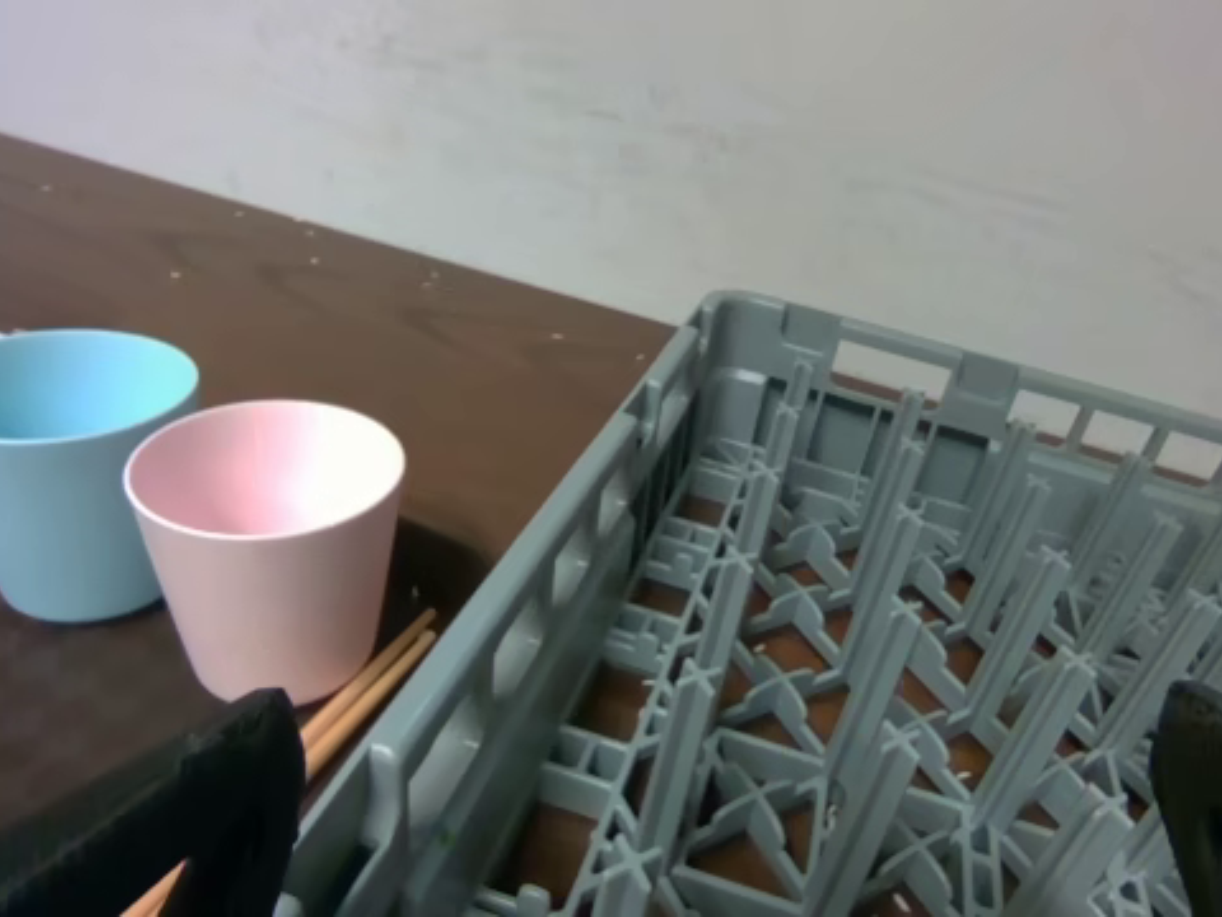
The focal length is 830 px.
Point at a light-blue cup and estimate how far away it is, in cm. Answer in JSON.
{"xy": [47, 398], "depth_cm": 28.8}
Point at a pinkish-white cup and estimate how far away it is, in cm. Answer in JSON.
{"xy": [263, 482], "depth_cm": 28.5}
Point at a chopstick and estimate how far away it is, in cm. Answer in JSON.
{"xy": [324, 734], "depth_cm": 26.9}
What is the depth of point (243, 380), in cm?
45.0
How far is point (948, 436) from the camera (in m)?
0.443
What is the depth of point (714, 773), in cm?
28.0
